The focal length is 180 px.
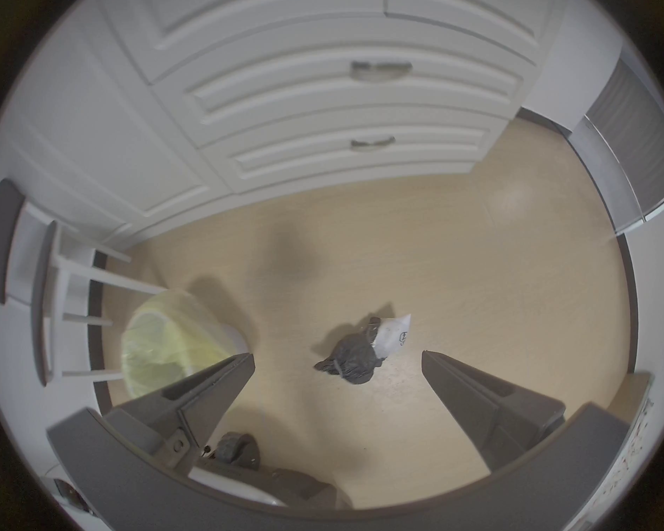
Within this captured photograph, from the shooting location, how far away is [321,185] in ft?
1.800

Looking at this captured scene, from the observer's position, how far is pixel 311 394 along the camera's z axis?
0.402m

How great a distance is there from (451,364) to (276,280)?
46.8cm

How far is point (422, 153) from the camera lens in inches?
17.09

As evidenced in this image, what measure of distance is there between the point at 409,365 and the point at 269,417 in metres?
0.395

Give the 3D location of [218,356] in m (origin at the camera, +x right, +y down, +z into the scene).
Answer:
(-0.186, 0.149, 0.253)

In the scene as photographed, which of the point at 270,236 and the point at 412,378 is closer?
the point at 412,378

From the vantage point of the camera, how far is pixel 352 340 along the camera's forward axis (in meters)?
0.361

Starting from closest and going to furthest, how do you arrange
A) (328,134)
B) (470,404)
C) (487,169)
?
1. (470,404)
2. (328,134)
3. (487,169)

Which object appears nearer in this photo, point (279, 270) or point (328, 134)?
point (328, 134)

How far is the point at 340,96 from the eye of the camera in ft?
0.882

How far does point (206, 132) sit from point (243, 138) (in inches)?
3.17

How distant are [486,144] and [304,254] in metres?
0.647

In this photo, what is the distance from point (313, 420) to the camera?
0.382m

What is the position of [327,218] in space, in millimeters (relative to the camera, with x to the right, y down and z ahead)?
(-14, -139, 528)

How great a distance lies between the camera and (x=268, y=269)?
1.638 feet

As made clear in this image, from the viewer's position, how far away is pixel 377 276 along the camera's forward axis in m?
0.469

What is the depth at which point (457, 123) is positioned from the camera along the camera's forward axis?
0.325 meters

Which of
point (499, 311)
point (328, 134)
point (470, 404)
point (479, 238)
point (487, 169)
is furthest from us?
point (487, 169)

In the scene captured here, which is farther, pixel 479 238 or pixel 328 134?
pixel 479 238

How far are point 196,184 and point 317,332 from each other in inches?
20.51

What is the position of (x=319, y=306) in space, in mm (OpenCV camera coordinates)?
(-33, 104, 460)

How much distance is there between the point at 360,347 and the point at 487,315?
39.5 centimetres
